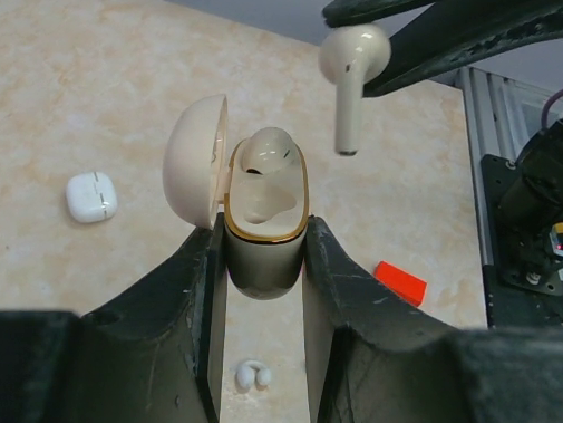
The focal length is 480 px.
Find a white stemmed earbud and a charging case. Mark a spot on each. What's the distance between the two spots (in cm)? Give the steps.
White stemmed earbud: pixel (270, 153), depth ≈ 13.5 cm
Charging case: pixel (263, 200), depth ≈ 12.8 cm
Offset in the image plane ≈ 1.3 cm
Depth offset = 13.5 - 12.8 = 0.7 cm
Straight-line distance = √(offset in the image plane² + depth offset²) = √(1.3² + 0.7²) = 1.5 cm
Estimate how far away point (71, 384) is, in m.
0.039
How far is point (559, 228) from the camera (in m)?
0.569
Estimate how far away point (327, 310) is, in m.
0.081
